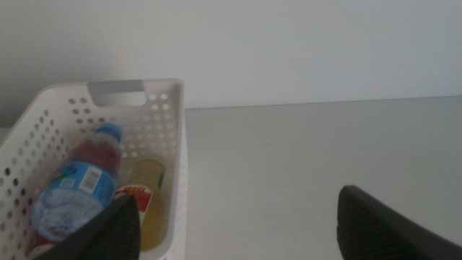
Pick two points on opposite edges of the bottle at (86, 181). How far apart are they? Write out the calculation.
Physical size ~ 15.7 cm
Edges: (49, 239), (120, 129)
Size in pixels = sqrt((120 - 49)**2 + (239 - 129)**2) = 131 px
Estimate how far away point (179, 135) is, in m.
0.344
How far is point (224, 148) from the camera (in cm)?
55.1
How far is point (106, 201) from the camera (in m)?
0.342
